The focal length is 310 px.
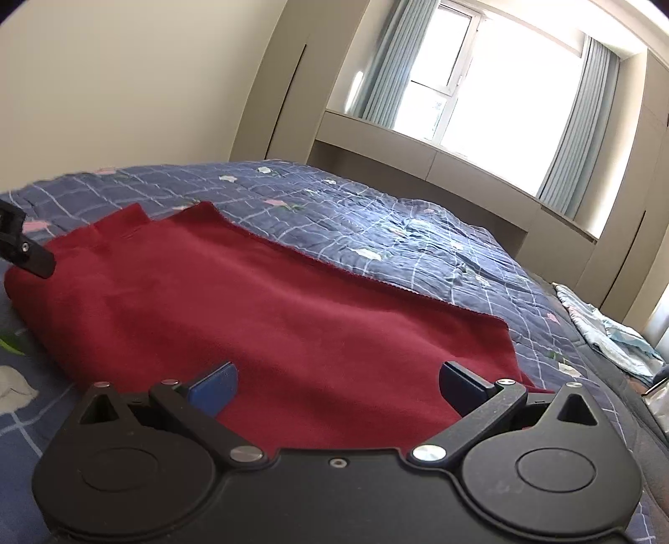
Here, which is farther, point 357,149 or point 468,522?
point 357,149

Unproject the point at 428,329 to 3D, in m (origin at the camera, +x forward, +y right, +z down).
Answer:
(0.283, 0.083, 0.039)

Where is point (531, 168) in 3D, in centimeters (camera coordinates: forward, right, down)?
(184.7, 139.6, -86.7)

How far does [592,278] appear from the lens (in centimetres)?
149.7

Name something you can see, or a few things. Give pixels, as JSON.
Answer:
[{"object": "window", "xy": [502, 84]}, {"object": "blue plaid quilt", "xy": [376, 234]}]

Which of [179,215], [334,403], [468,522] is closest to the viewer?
[468,522]

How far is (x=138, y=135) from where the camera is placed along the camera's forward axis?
1118 mm

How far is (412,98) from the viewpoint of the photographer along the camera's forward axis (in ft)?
6.587

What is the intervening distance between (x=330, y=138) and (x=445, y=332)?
1.714 m

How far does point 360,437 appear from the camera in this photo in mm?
162

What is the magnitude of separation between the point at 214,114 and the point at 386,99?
1167mm

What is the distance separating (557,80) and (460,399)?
8.913 feet

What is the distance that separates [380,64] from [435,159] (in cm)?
93.4

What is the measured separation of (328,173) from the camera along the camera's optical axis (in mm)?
1241

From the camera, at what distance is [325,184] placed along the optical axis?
1.022 m

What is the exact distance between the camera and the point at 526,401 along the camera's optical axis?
0.259ft

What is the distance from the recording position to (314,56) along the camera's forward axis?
5.022 ft

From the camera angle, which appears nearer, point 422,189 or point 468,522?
point 468,522
